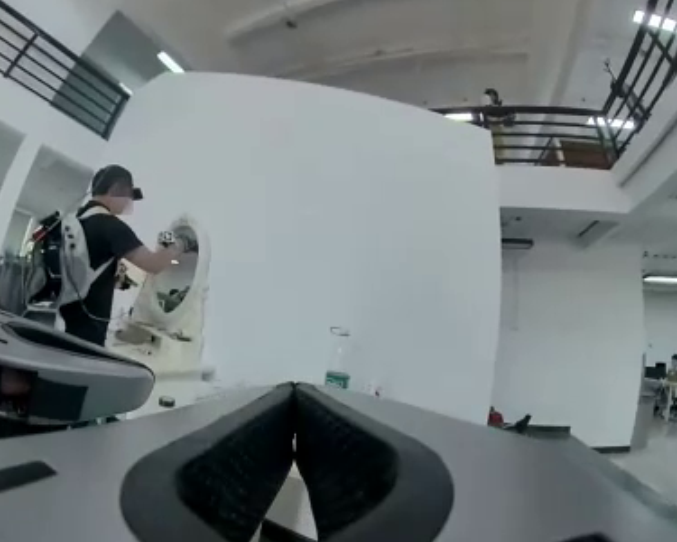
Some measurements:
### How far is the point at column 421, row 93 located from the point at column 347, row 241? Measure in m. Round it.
4.9 metres

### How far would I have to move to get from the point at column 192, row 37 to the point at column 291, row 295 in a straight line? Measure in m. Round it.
5.1 metres

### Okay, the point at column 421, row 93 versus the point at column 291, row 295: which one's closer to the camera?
the point at column 291, row 295

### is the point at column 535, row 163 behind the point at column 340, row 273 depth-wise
yes

